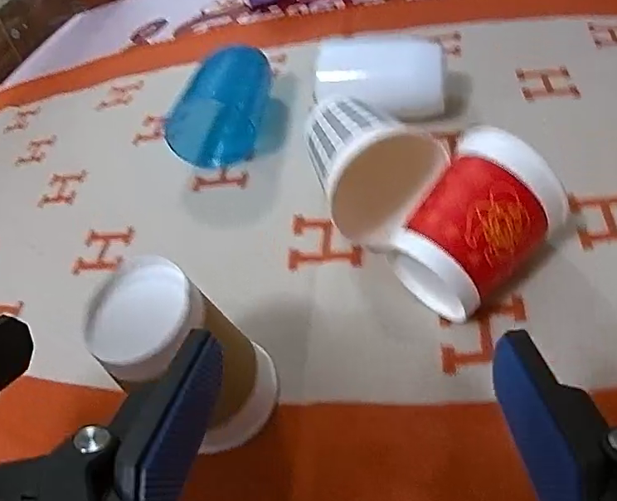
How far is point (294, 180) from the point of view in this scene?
35.4cm

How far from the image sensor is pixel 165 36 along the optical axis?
2.019 ft

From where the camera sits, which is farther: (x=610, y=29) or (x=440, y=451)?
(x=610, y=29)

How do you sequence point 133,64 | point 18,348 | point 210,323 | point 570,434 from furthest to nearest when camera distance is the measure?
point 133,64
point 210,323
point 18,348
point 570,434

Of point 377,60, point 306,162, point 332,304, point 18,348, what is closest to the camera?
point 18,348

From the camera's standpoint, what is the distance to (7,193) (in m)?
0.461

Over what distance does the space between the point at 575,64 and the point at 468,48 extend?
9.9cm

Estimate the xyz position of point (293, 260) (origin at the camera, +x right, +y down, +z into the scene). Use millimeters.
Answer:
(-9, 6, 308)

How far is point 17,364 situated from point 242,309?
16.7 centimetres

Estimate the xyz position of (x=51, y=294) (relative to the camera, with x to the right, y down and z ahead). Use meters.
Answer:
(-0.193, 0.036, 0.344)

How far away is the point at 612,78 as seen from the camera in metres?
0.340

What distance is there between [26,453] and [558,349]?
308 millimetres

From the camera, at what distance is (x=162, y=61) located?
55.4 cm

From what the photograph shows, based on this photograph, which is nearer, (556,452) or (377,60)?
(556,452)

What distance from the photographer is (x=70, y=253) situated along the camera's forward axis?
36.8 centimetres

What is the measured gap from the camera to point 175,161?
40.8 cm

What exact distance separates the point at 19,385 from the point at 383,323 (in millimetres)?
245

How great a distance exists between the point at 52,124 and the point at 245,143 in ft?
1.019

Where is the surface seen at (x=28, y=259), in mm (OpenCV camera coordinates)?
(-235, 12, 380)

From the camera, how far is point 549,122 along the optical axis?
1.070 ft

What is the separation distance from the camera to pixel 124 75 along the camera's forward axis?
1.835 ft

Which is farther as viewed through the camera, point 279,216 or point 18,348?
point 279,216

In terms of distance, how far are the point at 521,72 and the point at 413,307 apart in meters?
0.237
